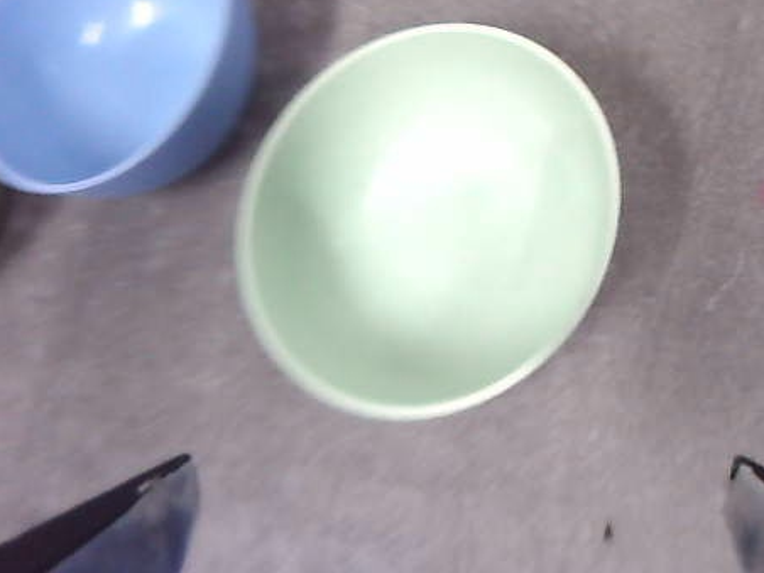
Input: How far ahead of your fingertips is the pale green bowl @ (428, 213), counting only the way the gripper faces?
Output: 7.4 inches
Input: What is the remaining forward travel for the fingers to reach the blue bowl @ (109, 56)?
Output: 11.0 inches
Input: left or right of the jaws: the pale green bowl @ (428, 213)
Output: left
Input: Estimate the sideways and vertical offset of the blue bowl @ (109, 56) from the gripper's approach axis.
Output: 6.8 inches to the left / 2.4 inches up
